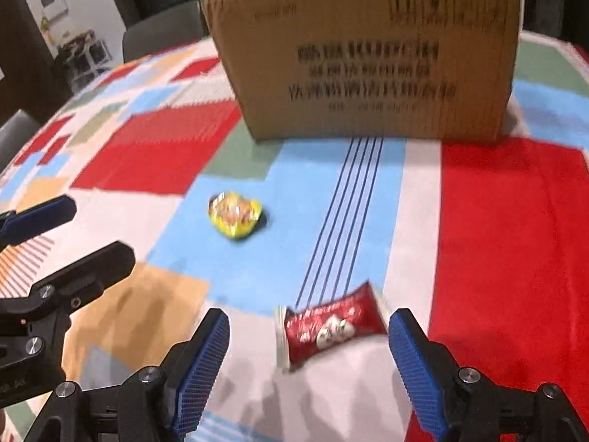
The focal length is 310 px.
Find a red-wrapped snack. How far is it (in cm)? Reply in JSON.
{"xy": [311, 331], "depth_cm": 15.3}
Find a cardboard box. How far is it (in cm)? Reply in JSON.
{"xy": [355, 45], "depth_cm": 18.9}
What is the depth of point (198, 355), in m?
0.085
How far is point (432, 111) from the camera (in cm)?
22.1
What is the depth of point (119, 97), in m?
0.541
